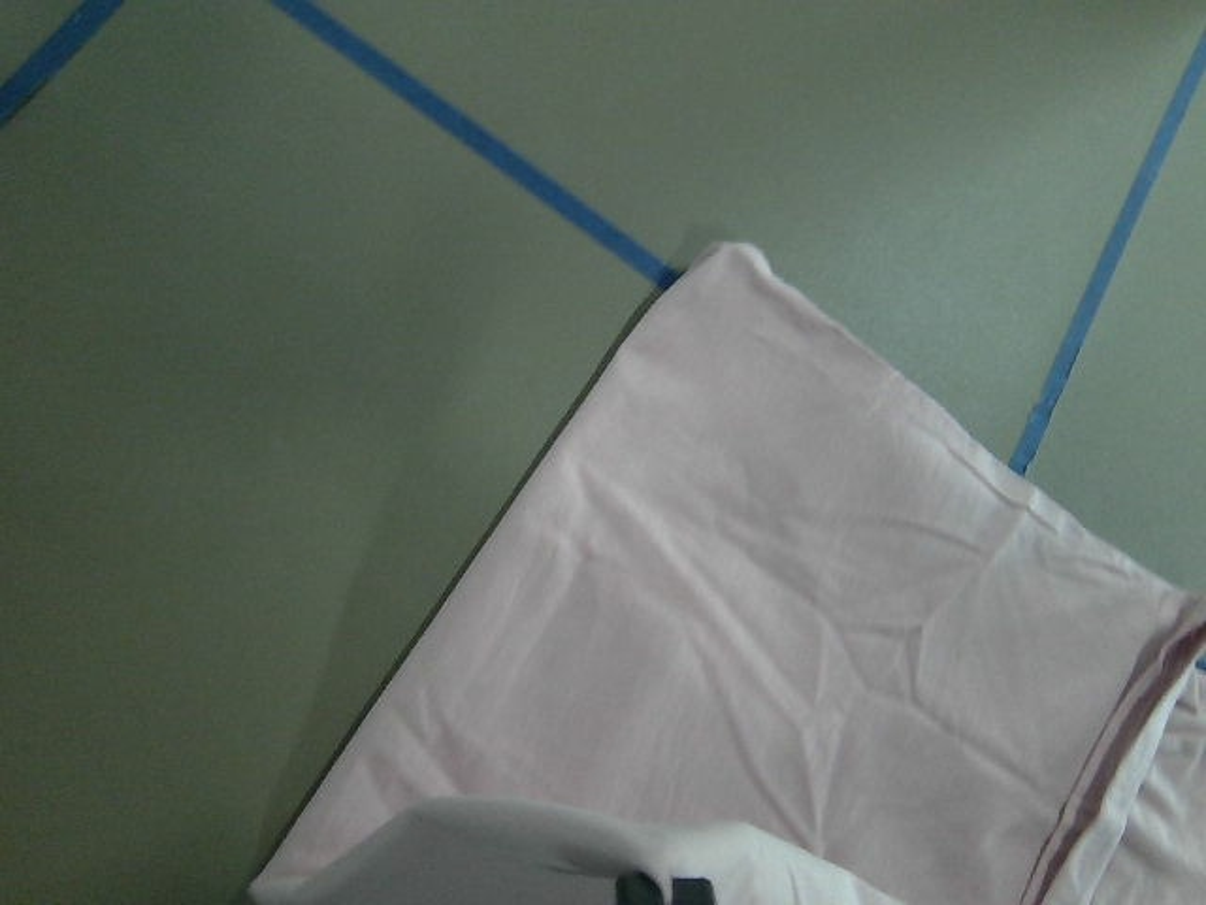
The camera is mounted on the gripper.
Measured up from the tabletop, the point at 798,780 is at 0.0 cm.
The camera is 32.1 cm above the tabletop.
